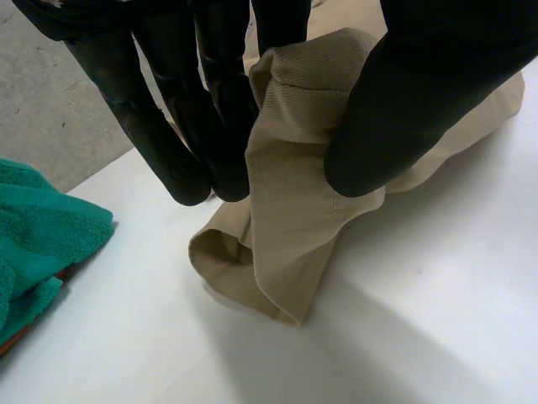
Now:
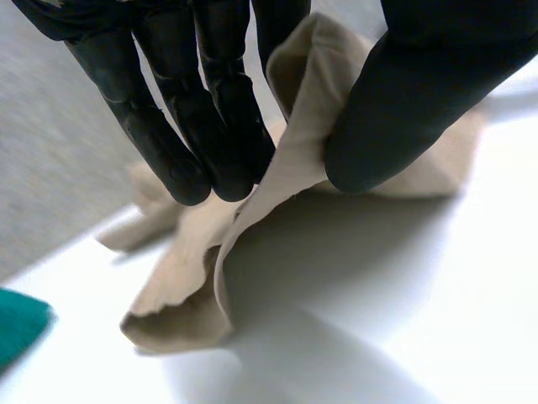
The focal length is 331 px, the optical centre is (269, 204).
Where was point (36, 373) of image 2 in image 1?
[112, 267]
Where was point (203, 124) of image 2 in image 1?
moved
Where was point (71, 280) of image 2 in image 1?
[124, 193]
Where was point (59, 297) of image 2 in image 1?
[116, 207]
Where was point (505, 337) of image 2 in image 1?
out of view
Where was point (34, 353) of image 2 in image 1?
[106, 252]
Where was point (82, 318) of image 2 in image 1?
[142, 225]
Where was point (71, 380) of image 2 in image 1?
[143, 273]
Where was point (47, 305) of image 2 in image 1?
[111, 213]
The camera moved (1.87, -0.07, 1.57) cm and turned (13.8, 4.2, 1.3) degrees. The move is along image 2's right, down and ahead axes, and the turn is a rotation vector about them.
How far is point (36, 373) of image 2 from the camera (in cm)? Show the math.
Same point in image 1: (112, 267)
Lens distortion: small
Corrected for the turn = (112, 267) rotated by (-13.8, -4.2, -1.3) degrees = (69, 365)
Shift in x = 69 - 36 = 33 px
Pixels from centre = 69 - 269 = -200 px
Depth = (focal length * move right - pixels from centre * move ahead) / shift = (331 * 1.87 - (-200) * 1.57) / 33 = (618.97 - (-314)) / 33 = 932.97 / 33 = 28.3 cm
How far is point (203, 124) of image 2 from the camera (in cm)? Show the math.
Same point in image 1: it moved, so can't triangulate
Estimated depth: about 12.5 cm
